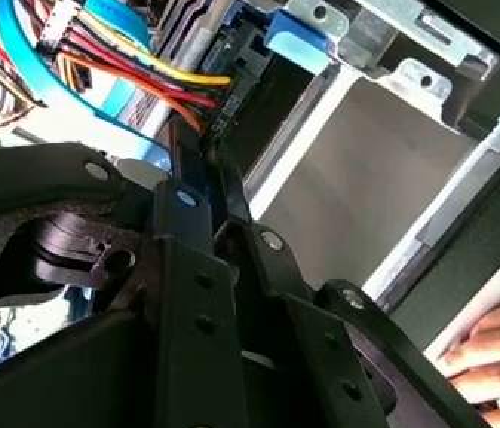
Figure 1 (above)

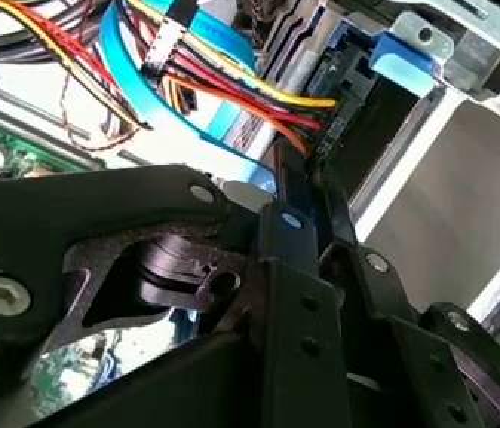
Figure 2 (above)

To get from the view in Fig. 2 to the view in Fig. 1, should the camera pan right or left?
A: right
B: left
A
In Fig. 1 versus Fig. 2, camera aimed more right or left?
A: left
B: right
B
